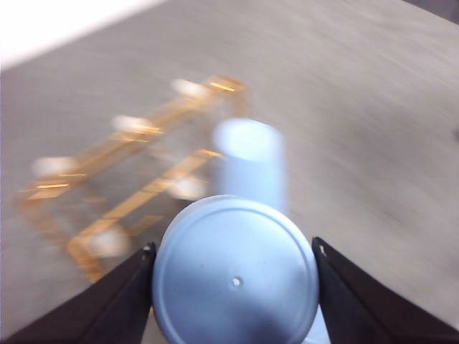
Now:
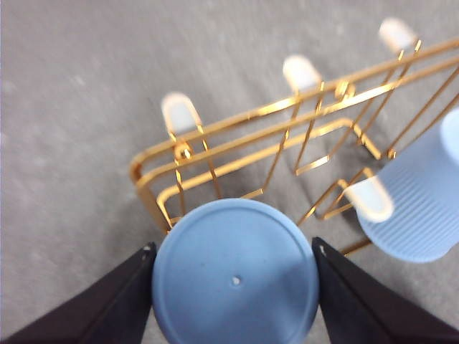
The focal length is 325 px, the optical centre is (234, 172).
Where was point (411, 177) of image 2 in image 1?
[220, 171]
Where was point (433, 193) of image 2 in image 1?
[230, 176]
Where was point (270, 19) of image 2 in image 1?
[138, 93]
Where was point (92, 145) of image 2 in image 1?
[6, 219]
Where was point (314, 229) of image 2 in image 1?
hidden
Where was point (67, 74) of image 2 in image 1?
out of view
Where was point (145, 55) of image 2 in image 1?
[41, 140]
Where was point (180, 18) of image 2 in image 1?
[66, 106]
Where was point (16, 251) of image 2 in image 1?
out of view
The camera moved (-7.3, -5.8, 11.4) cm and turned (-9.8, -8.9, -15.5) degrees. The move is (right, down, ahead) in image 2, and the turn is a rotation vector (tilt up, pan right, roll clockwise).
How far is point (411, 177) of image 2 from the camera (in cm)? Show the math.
Same point in image 1: (220, 171)
Lens distortion: small
Corrected for the turn = (220, 171) rotated by (9.8, 8.9, 15.5) degrees = (279, 118)
Shift in x = 279 - 411 = -132 px
Pixels from centre = 279 - 234 = 45 px
Depth = (focal length * move right - pixels from centre * move ahead) / shift = (325 * (-7.3) - 45 * 11.4) / (-132) = (-2372.5 - 513) / (-132) = -2885.5 / (-132) = 21.9 cm
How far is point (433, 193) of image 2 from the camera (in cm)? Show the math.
Same point in image 1: (230, 176)
Lens distortion: small
Corrected for the turn = (230, 176) rotated by (9.8, 8.9, 15.5) degrees = (287, 126)
Shift in x = 287 - 433 = -146 px
Pixels from centre = 287 - 234 = 53 px
Depth = (focal length * move right - pixels from centre * move ahead) / shift = (325 * (-7.3) - 53 * 11.4) / (-146) = (-2372.5 - 604.2) / (-146) = -2976.7 / (-146) = 20.4 cm
